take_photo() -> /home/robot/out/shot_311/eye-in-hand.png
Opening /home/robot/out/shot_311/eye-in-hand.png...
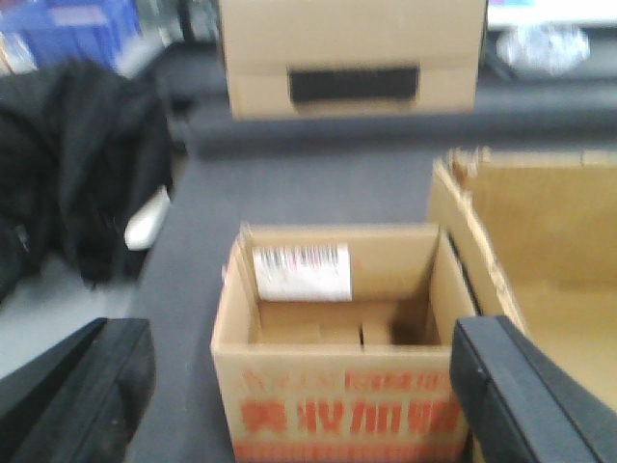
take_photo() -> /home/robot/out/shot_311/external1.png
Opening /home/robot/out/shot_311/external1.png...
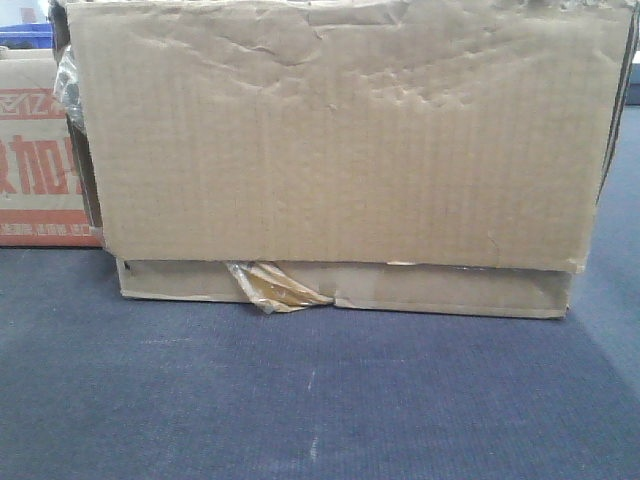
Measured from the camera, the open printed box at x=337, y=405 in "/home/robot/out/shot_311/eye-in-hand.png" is 37.2 cm away.
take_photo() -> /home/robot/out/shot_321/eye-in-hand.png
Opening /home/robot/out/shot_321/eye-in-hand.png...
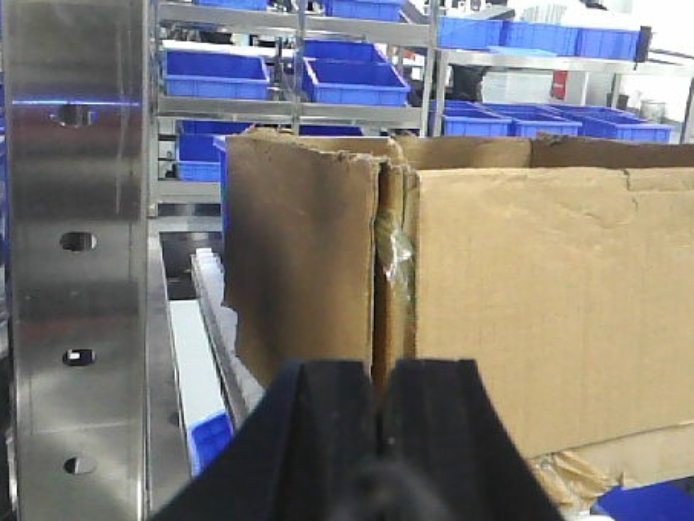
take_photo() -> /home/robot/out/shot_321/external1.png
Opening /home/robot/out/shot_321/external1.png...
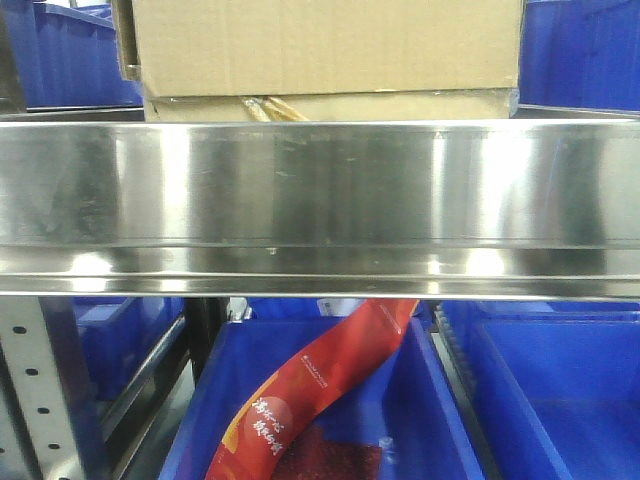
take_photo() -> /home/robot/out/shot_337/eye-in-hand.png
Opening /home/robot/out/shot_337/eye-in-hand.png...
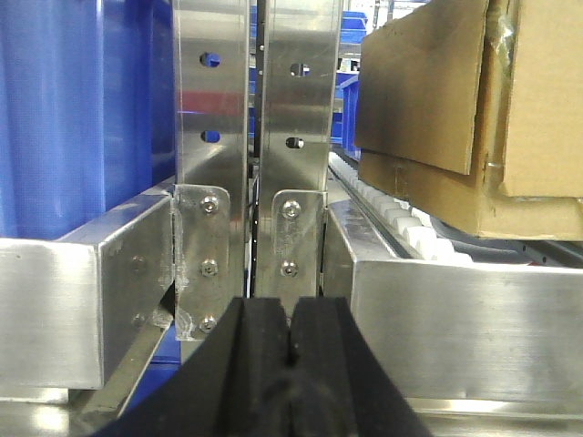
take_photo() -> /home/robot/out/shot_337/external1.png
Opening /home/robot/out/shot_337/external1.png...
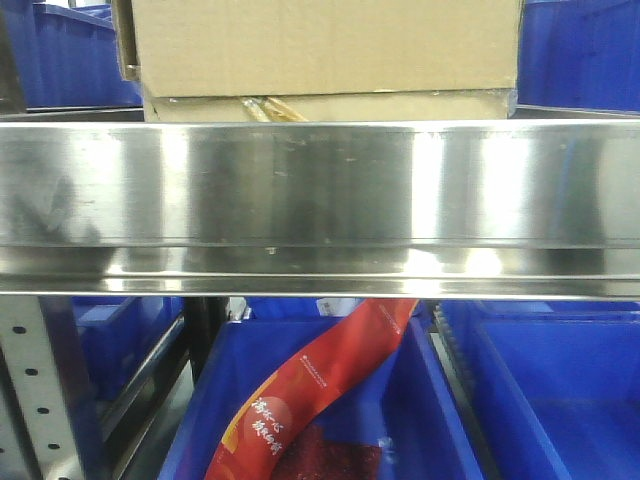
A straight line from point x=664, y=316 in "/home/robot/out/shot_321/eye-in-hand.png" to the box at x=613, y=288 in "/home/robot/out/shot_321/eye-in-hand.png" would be 4.2 cm long.
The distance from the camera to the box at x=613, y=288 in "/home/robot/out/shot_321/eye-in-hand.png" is 42.0 cm.
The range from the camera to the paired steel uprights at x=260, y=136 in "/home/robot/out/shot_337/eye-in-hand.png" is 29.6 cm.
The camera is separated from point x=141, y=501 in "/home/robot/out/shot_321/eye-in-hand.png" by 33.0 cm.
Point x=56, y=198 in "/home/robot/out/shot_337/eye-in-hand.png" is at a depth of 22.9 cm.
